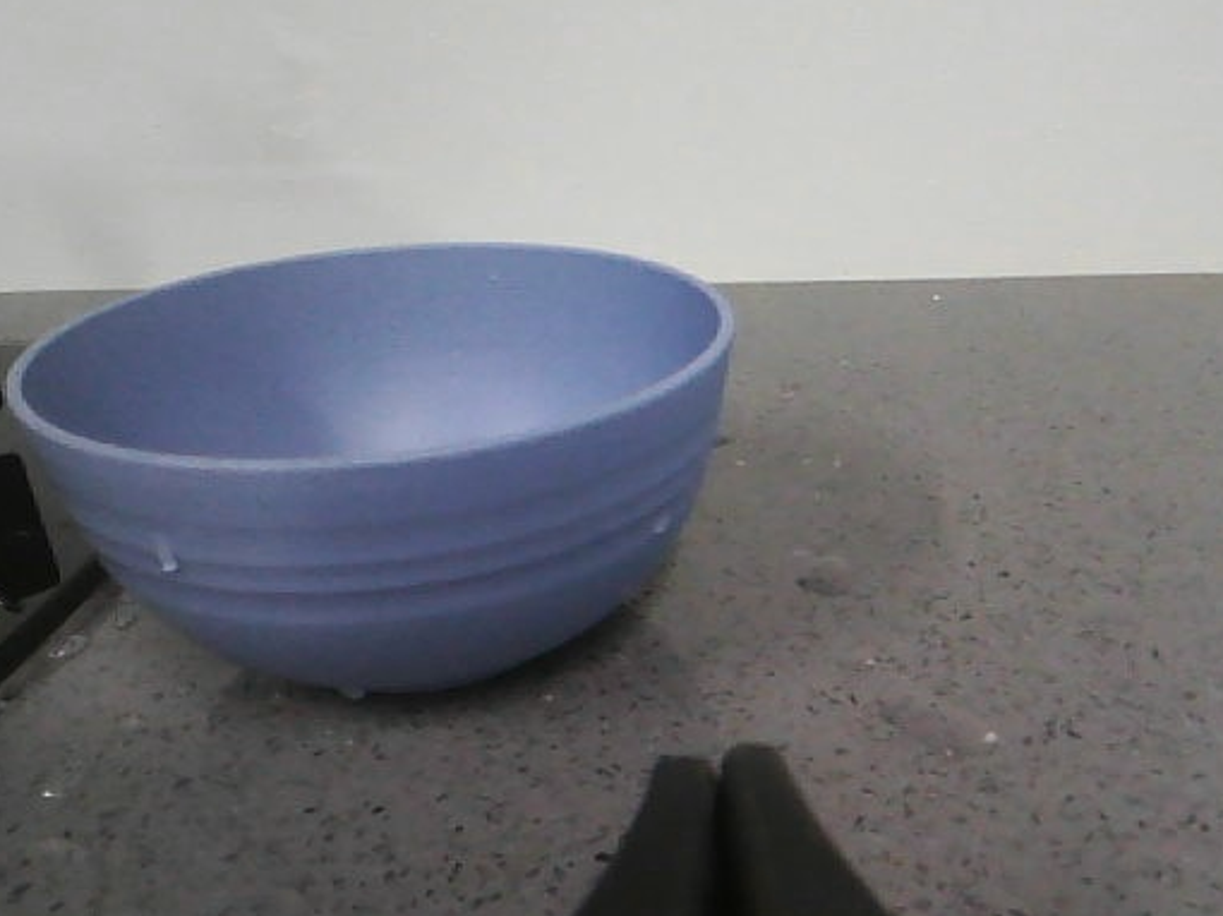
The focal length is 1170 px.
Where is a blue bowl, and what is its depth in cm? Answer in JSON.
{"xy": [384, 471], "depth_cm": 18.9}
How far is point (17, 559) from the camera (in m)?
0.314
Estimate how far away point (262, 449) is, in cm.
29.9
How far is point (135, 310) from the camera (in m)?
0.276
